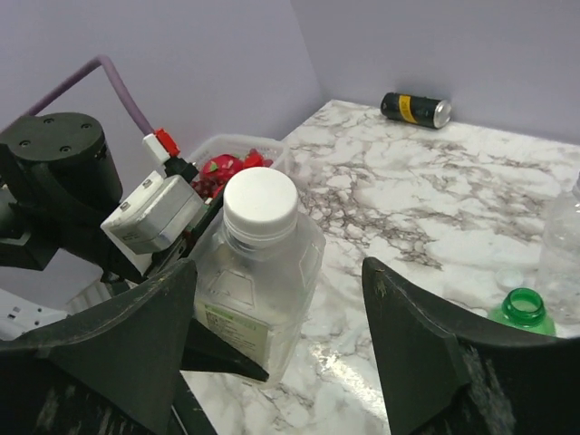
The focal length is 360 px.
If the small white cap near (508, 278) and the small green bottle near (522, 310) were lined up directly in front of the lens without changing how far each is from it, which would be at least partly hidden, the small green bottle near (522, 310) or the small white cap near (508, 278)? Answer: the small white cap
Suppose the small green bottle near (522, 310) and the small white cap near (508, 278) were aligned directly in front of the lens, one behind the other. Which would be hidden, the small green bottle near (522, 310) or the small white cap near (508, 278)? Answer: the small white cap
